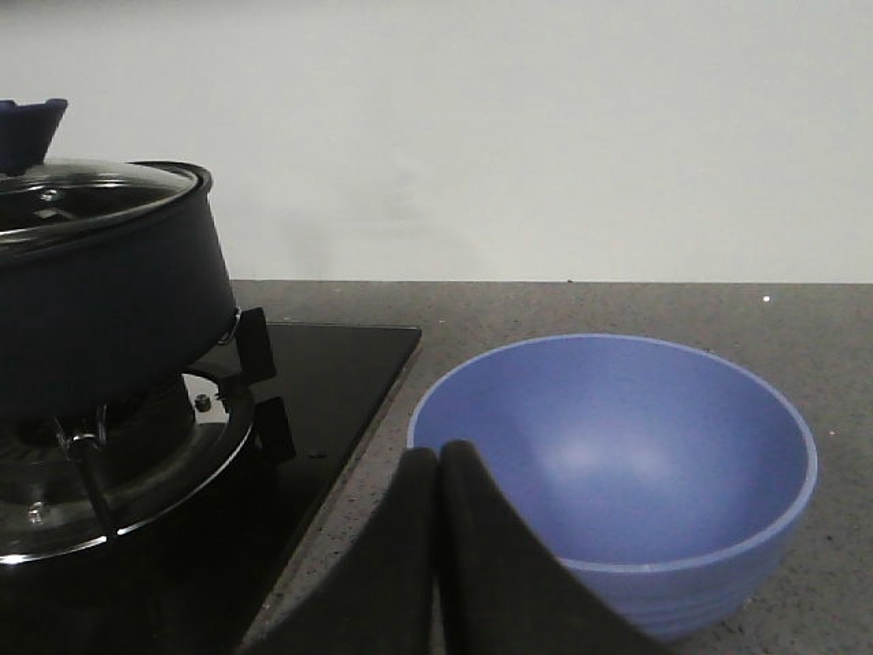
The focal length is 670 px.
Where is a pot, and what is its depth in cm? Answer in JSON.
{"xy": [116, 294], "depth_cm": 29.7}
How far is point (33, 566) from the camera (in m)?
0.308
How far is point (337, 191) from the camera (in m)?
0.581
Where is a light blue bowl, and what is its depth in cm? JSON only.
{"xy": [649, 457], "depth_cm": 31.0}
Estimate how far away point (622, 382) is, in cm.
31.8
